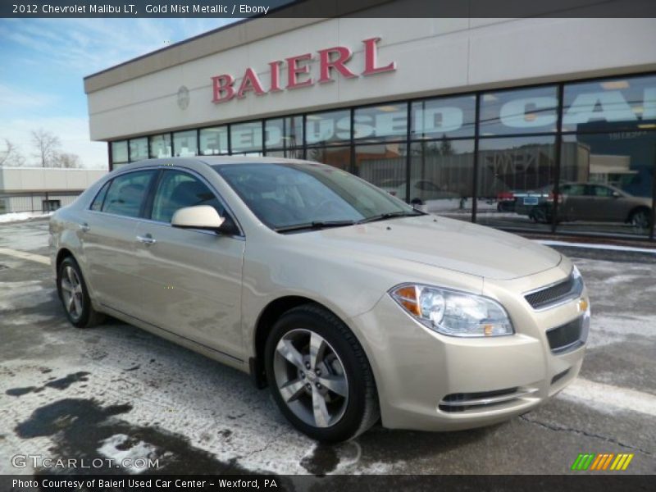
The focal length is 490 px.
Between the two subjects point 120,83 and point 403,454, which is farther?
point 120,83

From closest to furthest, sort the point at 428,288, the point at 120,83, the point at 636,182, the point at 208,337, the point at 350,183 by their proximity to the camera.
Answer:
the point at 428,288 < the point at 208,337 < the point at 350,183 < the point at 636,182 < the point at 120,83

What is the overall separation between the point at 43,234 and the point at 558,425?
48.3 feet

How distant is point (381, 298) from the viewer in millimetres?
2363

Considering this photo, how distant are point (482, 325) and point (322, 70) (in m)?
11.3

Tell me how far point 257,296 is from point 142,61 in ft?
59.3

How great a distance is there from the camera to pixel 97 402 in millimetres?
3223

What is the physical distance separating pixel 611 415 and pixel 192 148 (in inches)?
658

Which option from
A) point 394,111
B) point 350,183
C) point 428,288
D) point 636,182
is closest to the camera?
point 428,288

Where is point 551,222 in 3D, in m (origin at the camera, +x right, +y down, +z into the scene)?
(4.92, -0.51, 10.83)

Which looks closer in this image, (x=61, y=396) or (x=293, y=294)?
(x=293, y=294)

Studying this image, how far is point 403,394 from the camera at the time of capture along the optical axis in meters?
2.34

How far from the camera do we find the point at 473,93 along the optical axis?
36.8ft

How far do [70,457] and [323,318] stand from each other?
1535 millimetres

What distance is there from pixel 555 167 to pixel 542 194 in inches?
25.8

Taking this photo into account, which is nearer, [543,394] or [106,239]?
[543,394]

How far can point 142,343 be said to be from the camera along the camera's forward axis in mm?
4352

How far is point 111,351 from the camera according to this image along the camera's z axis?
4160 mm

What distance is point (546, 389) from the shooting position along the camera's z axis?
2381mm

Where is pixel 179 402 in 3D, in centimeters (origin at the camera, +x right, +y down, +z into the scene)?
(-97, 102, 321)

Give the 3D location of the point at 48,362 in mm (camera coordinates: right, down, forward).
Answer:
(-2243, 932, 3951)

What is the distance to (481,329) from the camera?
7.47 feet

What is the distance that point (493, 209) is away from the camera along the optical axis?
1148 centimetres
